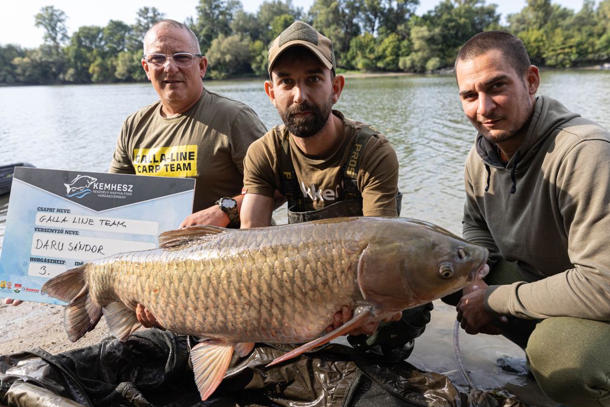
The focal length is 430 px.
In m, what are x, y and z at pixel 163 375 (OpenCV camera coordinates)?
(-0.74, 0.90, 2.32)

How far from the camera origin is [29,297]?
2940 mm

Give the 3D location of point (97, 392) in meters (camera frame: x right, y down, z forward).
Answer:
(-0.99, 0.90, 2.12)

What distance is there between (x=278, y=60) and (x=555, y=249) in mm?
1735

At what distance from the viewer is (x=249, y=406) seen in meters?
2.20

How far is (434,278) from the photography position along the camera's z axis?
1604 mm

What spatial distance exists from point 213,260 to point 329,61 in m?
1.32

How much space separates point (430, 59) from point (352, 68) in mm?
14530

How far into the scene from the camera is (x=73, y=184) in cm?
298

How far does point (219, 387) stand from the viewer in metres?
2.32

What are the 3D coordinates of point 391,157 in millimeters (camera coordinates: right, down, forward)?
(484, -257, 2418)

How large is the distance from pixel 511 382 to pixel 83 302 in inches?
97.7

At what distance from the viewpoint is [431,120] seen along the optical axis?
53.3 ft

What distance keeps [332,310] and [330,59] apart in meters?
1.48

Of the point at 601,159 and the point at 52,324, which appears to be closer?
the point at 601,159

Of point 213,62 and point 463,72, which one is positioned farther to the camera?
point 213,62

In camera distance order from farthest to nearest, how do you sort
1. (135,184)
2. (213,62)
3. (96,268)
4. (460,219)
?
(213,62) → (460,219) → (135,184) → (96,268)

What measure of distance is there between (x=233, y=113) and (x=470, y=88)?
70.0 inches

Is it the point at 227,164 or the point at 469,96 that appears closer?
the point at 469,96

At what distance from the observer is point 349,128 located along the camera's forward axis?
99.6 inches

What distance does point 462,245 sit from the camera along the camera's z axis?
164cm

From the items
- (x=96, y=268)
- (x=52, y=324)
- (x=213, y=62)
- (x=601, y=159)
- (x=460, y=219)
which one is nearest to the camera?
(x=601, y=159)

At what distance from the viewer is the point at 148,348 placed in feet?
7.94
